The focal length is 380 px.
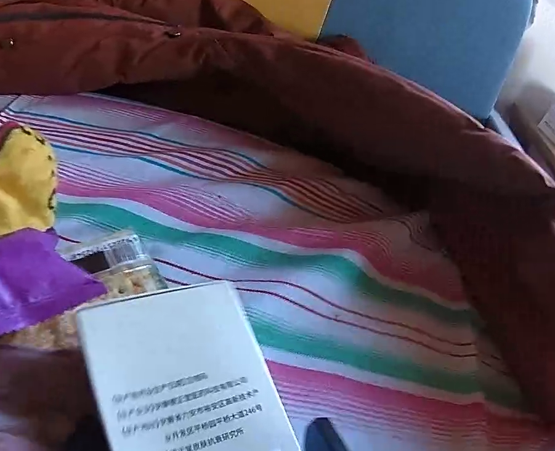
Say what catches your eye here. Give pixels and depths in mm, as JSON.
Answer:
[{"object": "purple wrapper", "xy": [8, 285], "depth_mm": 87}, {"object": "striped bedspread", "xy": [328, 285], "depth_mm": 191}, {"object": "yellow sock", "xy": [1, 186], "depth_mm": 133}, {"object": "white box", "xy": [198, 445], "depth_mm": 82}]

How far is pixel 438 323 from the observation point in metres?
0.21

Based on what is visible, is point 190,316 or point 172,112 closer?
point 190,316

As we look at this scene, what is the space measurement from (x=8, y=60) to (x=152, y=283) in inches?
8.70

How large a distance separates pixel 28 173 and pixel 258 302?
0.12 metres

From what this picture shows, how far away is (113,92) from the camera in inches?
10.49

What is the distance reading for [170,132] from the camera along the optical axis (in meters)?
0.25

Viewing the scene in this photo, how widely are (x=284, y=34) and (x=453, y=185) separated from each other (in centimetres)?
23.3

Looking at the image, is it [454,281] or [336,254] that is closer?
[336,254]

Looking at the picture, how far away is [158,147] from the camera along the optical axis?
235mm

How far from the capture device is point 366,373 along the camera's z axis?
173mm

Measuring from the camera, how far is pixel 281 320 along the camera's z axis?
172mm

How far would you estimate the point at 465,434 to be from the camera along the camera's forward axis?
6.59 inches

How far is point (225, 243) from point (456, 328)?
0.15 meters

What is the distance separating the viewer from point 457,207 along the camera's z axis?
237 millimetres

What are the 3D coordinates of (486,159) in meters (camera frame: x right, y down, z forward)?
(0.125, -0.046, 0.200)

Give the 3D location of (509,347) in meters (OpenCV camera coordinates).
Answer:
(0.152, 0.064, 0.202)
